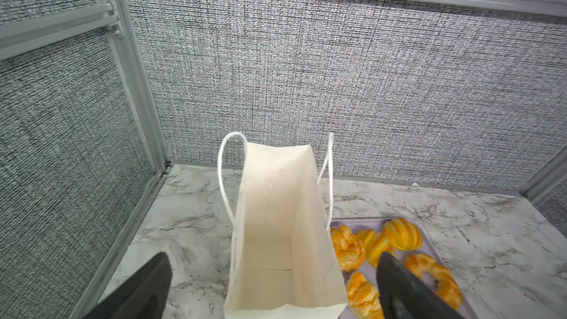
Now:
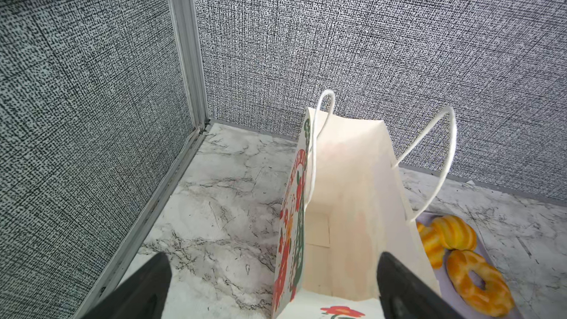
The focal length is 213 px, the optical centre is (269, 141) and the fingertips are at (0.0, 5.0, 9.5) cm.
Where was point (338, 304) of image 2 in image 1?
[268, 318]
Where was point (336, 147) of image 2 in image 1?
[276, 173]
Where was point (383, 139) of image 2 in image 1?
[312, 161]
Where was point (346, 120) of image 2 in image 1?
[279, 149]
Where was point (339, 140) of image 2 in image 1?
[278, 167]
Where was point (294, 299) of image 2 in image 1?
out of view
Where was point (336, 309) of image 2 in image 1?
out of view
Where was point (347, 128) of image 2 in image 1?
[281, 156]
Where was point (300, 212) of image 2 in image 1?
[236, 239]
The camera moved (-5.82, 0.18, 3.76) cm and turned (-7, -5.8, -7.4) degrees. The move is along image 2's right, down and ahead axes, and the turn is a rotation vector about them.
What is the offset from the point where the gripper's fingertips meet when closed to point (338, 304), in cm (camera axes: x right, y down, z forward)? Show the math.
Same point in image 1: (268, 318)
Lens distortion: small
Without the rotation = (268, 318) rotated by (7, 5.8, 7.4) degrees = (269, 278)
Shift in x = 269 − 338 = -69 px
Pixels from centre = 269 − 269 = 0 px
Depth = (focal length × move right − pixels from centre × move ahead) ÷ shift = (213 × (-5.82) − 0 × 3.76) ÷ (-69) = (-1239.66 − 0) ÷ (-69) = -1239.66 ÷ (-69) = 18.0 cm
Right of the camera ≈ 5.8 cm
Down from the camera ≈ 12.9 cm
From the fingertips = (right, down, depth) − fingertips = (5.8, 12.9, 18.0) − (0.0, 5.0, 9.5) = (5.8, 7.9, 8.5) cm
Would closing now pinch that exact spot? no
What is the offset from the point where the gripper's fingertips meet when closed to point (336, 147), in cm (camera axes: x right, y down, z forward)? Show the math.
Same point in image 1: (276, 173)
Lens distortion: small
Without the rotation = (276, 173) rotated by (7, 5.8, 7.4) degrees = (295, 149)
Shift in x = 295 − 336 = -41 px
Pixels from centre = 295 − 269 = 26 px
Depth = (focal length × move right − pixels from centre × move ahead) ÷ shift = (213 × (-5.82) − 26 × 3.76) ÷ (-41) = (-1239.66 − 97.76) ÷ (-41) = -1337.42 ÷ (-41) = 32.6 cm
Right of the camera = (x − centre x) × depth ÷ focal length = (336 − 269) × 32.6 ÷ 213 = 10.3 cm
Down from the camera = (y − centre y) × depth ÷ focal length = (147 − 141) × 32.6 ÷ 213 = 0.9 cm
From the fingertips = (right, down, depth) − fingertips = (10.3, 0.9, 32.6) − (0.0, 5.0, 9.5) = (10.3, -4.1, 23.1) cm
Would closing now pinch that exact spot? no
